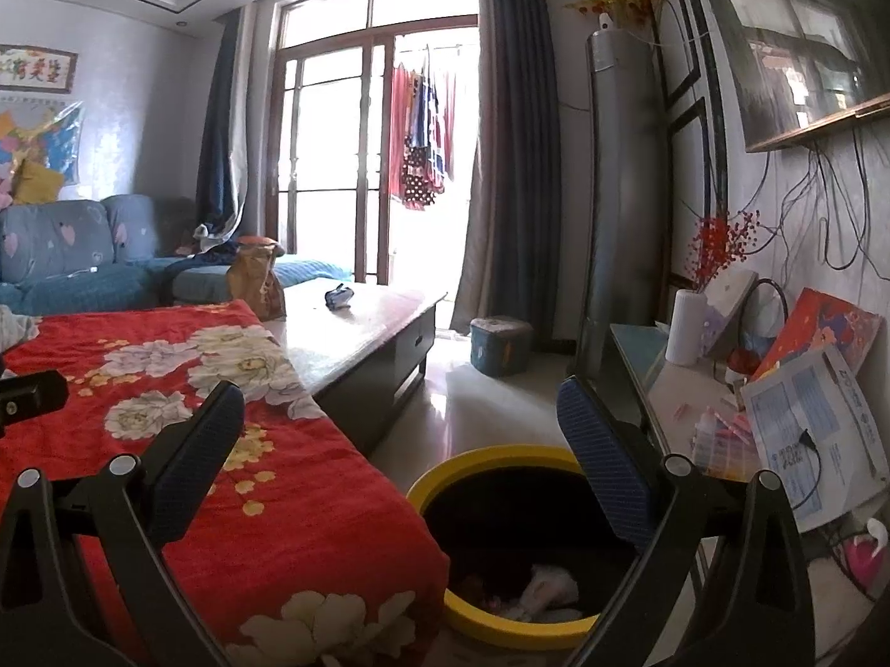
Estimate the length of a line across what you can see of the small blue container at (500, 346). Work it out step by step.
Physical size ≈ 31.8 cm
Edges: (470, 347), (531, 347)
Size in the image = 531 - 470 = 61 px
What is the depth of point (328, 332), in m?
1.164
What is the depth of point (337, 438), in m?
0.340
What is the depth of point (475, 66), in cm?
265.0
